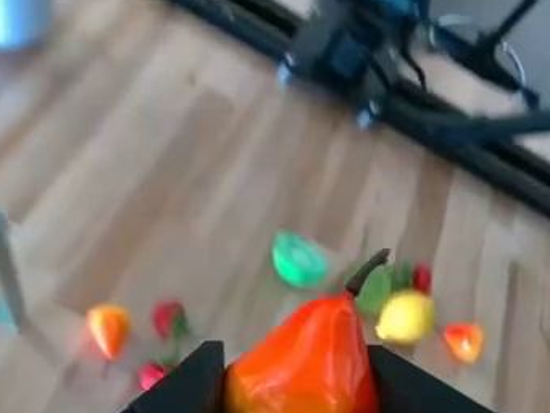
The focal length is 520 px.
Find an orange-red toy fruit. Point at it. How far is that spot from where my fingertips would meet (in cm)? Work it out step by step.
Where the fingertips would meet: pixel (292, 376), depth ≈ 11.0 cm
Orange-red toy fruit: pixel (304, 396), depth ≈ 8.5 cm
Forward = object depth - fingertip depth = 8.5 - 11.0 = -2.5 cm
Right of the fingertips ≈ 0.0 cm
Down from the fingertips ≈ -0.1 cm
Total distance = √(forward² + right² + down²) = √((-2.5)² + 0.0² + (-0.1)²) = 2.5 cm
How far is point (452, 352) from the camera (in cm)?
49.6
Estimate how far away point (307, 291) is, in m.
0.475
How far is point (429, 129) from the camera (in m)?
0.595
